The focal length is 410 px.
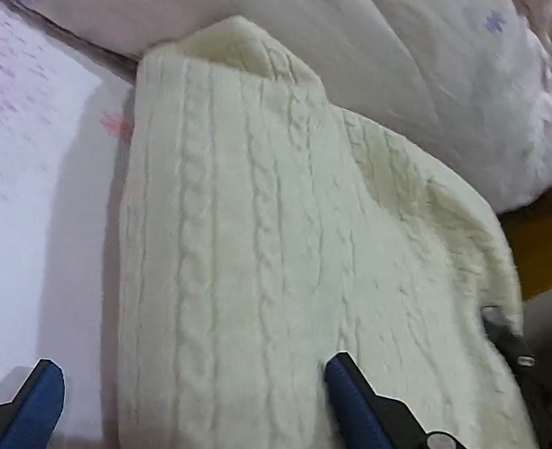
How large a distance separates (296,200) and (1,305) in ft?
0.339

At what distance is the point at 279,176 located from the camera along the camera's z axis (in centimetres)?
14.7

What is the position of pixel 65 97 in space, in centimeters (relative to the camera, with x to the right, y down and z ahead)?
(-9.2, -6.0, 16.2)

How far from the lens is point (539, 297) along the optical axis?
56.63 inches

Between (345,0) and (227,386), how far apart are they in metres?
0.193

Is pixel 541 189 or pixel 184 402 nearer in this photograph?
pixel 184 402

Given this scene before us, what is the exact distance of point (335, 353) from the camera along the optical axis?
0.123 meters

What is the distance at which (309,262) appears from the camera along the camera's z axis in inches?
5.33

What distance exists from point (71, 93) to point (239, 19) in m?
0.087

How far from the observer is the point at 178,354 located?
0.101m

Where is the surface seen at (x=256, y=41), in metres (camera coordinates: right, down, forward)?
(-0.006, -0.085, 0.179)

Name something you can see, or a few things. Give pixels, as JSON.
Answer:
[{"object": "cream cable-knit sweater", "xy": [283, 290]}]

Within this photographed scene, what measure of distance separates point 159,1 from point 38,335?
6.52 inches

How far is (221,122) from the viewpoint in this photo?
0.491 feet

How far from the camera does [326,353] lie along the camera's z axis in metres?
0.121

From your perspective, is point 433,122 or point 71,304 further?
point 433,122

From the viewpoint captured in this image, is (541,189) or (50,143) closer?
(50,143)

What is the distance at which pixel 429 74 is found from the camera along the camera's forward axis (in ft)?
0.773
